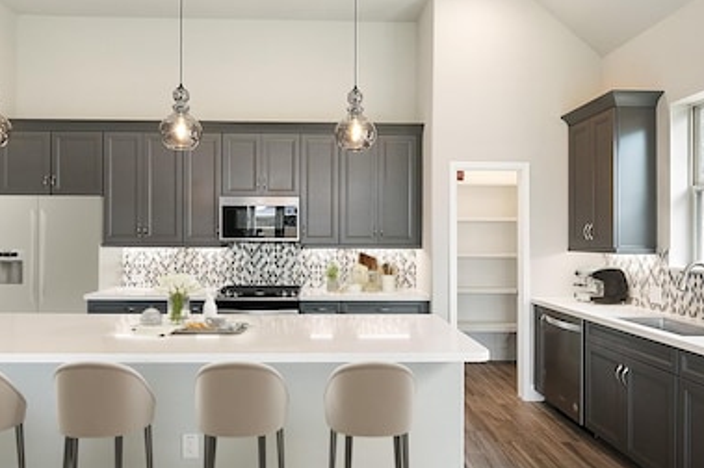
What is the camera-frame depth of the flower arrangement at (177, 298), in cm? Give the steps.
Opposite edges: (179, 273), (179, 323)
True size parallel to the image plane ~ 28.9 cm
Size in pixels = 323 - 273 = 50 px
Focal length ~ 590 px
Distance from the camera = focal length * true size / size in pixels = 590 * 28.9 / 50 = 341.0 cm
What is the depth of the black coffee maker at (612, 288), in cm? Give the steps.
Opposite edges: (591, 277), (627, 277)
True size parallel to the image plane ~ 29.8 cm
Size in pixels = 627 - 591 = 36 px
Distance from the camera = focal length * true size / size in pixels = 590 * 29.8 / 36 = 488.4 cm
